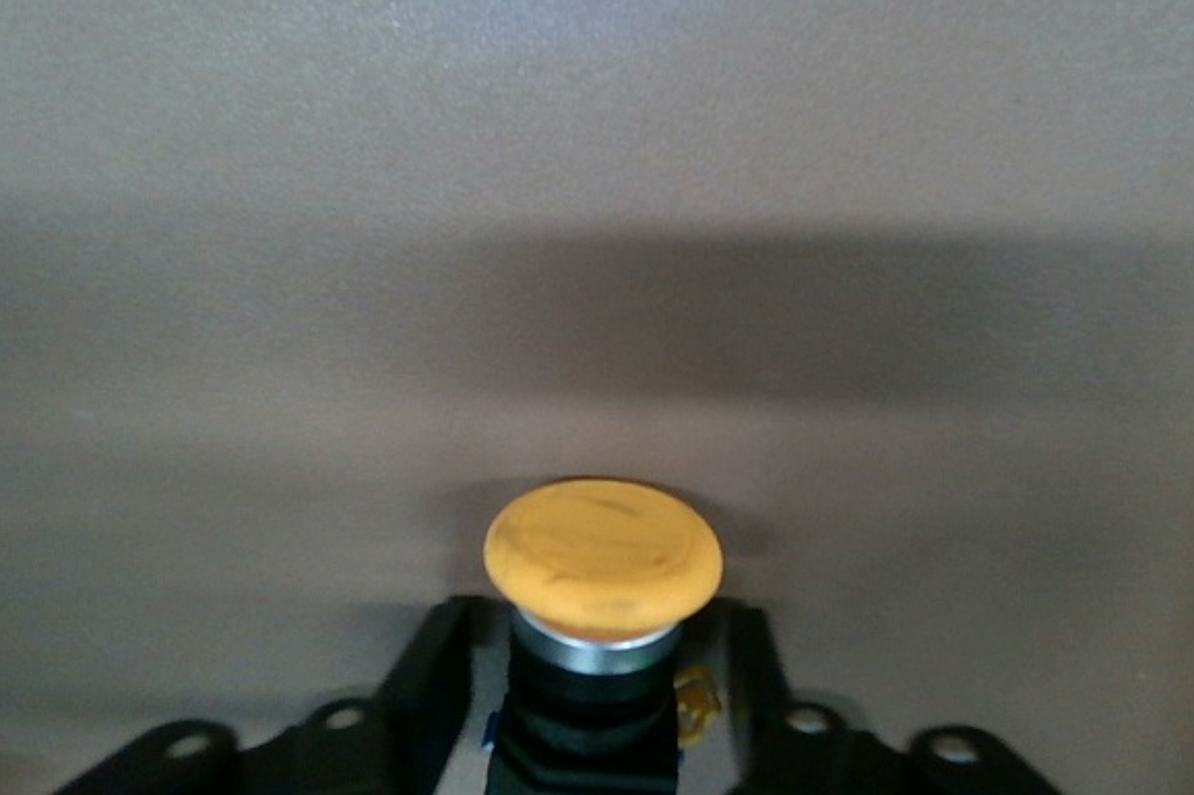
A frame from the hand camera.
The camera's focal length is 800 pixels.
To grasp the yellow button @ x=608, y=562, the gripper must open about 3.8 cm.
